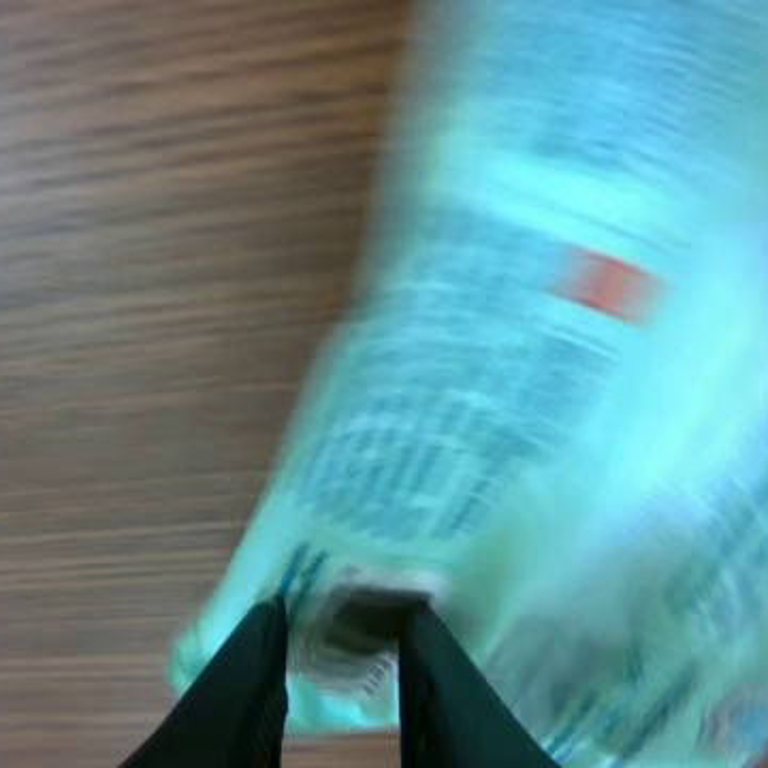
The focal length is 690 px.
Question: Determine the vertical component, in the gripper camera image, of the pale mint soft wipes pack's offset from the gripper's pointing line.
Answer: Just 1 inch up.

Question: how far is the pale mint soft wipes pack off the gripper centerline, left or right?
Answer: 2 inches right, more or less.

